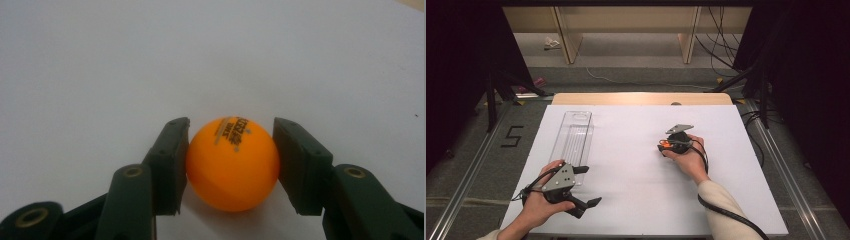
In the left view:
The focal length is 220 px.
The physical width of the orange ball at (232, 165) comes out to 3.3 centimetres.
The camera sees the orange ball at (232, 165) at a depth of 6.8 centimetres.
